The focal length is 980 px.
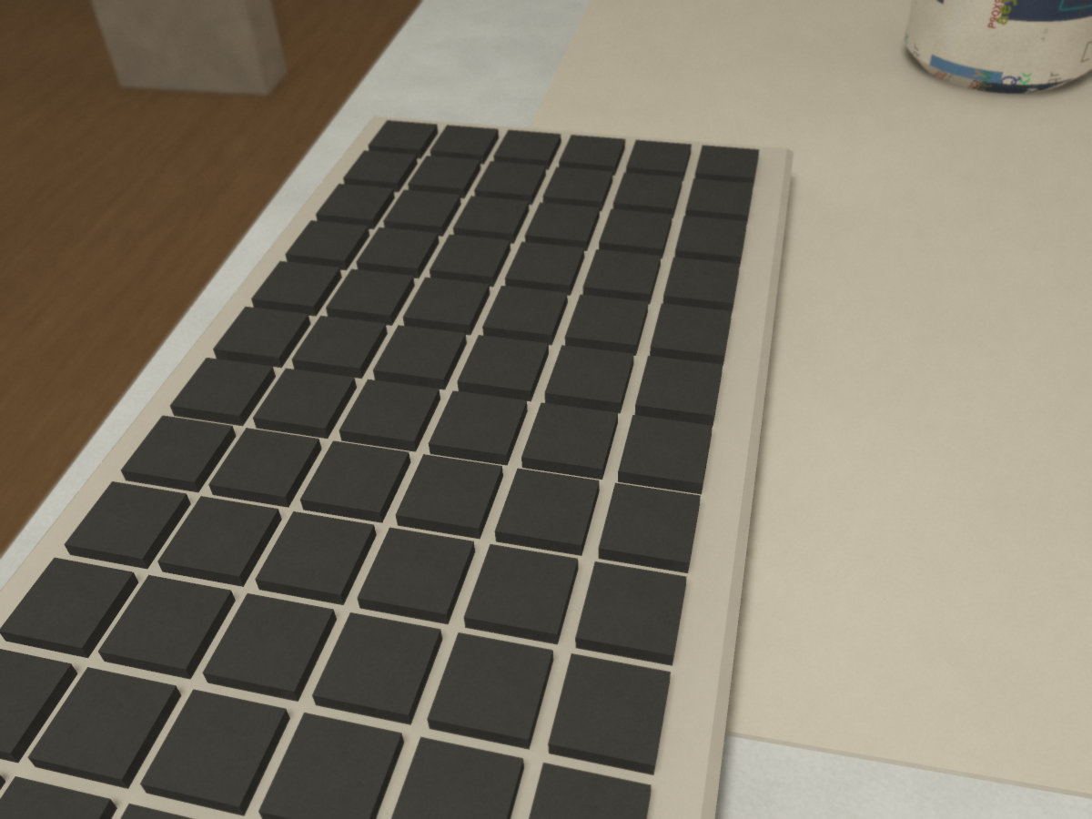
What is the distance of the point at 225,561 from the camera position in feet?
0.57

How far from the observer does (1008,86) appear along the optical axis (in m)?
0.33

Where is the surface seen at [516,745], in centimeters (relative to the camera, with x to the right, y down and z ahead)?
(-0.4, 5.1, 14.9)

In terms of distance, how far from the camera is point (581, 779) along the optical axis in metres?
0.14

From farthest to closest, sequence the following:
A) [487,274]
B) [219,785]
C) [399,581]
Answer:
[487,274], [399,581], [219,785]

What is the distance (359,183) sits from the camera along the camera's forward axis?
27.3 centimetres

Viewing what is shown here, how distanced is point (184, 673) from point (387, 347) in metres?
0.08

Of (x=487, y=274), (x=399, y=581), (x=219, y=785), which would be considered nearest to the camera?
(x=219, y=785)

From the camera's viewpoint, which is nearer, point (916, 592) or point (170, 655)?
point (170, 655)

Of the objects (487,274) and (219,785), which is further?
(487,274)

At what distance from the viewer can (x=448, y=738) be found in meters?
0.15

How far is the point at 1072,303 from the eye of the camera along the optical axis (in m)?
0.25

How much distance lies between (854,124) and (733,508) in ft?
0.62

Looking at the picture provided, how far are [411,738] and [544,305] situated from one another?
0.11m

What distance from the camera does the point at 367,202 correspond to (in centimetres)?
26.3

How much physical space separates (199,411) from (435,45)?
23.0 centimetres

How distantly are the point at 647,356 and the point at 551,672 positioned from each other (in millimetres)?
82

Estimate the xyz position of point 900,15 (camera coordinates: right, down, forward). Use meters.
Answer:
(0.138, -0.153, 0.383)

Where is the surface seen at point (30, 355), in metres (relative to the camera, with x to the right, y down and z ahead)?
(-0.747, -0.078, 1.426)

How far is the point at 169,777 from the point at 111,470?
0.07 meters

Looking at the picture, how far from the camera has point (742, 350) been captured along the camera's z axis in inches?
8.51

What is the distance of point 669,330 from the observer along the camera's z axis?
218 mm
